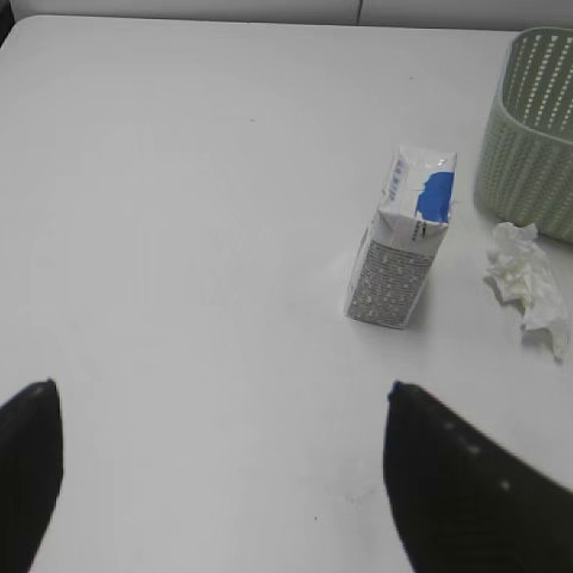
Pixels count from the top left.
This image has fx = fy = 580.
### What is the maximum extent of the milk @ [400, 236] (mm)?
119

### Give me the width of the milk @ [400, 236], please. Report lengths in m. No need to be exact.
0.04

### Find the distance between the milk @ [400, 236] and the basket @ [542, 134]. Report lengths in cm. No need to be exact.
14

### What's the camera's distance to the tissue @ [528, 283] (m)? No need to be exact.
0.40

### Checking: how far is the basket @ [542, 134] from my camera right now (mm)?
384

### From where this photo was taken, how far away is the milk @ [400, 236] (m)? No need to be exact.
0.34

